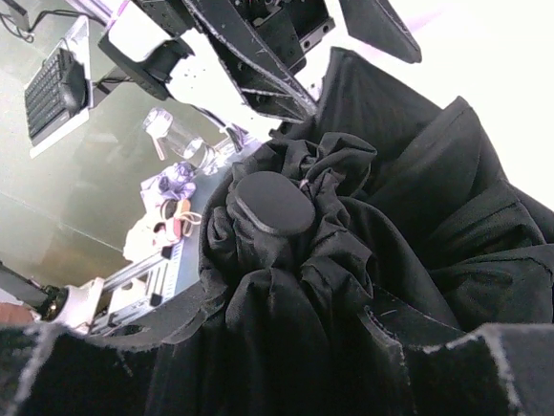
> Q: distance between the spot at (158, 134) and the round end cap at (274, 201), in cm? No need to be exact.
Approximately 81 cm.
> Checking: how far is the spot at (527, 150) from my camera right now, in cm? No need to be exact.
Estimated at 46 cm.
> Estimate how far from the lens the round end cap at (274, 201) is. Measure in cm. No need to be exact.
The depth is 12 cm.
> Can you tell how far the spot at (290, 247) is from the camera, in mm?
It's about 110 mm away.
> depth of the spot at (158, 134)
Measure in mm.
It's 861 mm away.
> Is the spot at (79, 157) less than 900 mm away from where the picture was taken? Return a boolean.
false
